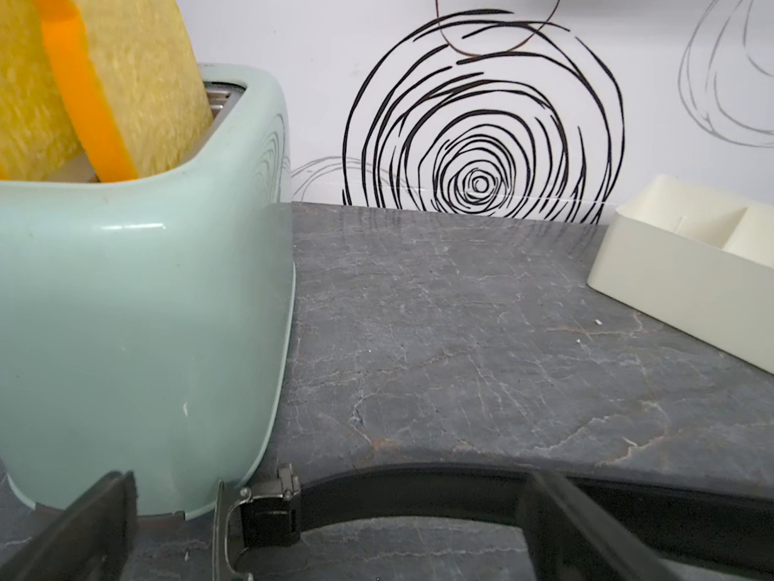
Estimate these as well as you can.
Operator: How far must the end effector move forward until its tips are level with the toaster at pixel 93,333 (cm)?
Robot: 5.5
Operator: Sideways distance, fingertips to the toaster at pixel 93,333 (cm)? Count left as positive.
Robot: 8.1
